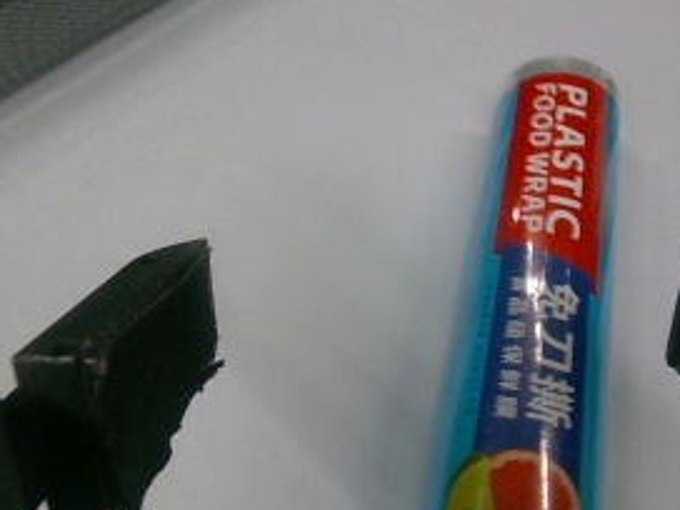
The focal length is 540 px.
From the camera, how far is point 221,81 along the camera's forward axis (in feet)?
1.072

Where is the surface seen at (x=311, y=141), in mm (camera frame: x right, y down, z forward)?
(-15, -63, 301)

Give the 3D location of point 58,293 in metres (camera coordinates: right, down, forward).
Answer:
(-0.130, 0.018, 0.263)

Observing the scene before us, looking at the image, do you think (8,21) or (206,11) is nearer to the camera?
(8,21)

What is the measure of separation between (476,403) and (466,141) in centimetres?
16.8

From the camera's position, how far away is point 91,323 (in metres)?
0.069

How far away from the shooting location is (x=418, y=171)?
0.287 metres

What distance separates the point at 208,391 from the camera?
0.771 ft

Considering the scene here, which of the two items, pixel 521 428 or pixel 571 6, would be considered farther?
pixel 571 6

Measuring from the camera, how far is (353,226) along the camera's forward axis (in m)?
0.272

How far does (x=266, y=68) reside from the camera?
33.1 centimetres

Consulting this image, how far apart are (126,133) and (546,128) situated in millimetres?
223

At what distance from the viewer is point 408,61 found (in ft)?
1.080

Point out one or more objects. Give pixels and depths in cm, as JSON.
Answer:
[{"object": "roll", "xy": [538, 321], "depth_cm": 17.9}]

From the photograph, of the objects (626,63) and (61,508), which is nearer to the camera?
(61,508)

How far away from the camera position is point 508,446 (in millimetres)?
161

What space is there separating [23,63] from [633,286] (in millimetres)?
348
